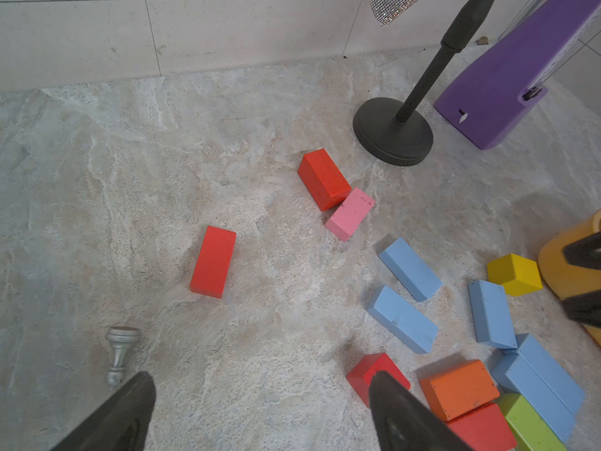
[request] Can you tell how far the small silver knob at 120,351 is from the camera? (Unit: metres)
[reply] The depth is 0.189 metres.
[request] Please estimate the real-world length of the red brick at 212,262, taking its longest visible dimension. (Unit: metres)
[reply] That's around 0.059 metres.
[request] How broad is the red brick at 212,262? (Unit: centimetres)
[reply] Probably around 2.8 centimetres.
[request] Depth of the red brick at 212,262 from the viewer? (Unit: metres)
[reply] 0.227 metres or so.
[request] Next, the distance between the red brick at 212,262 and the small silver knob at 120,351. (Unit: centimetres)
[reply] About 9.3 centimetres apart.
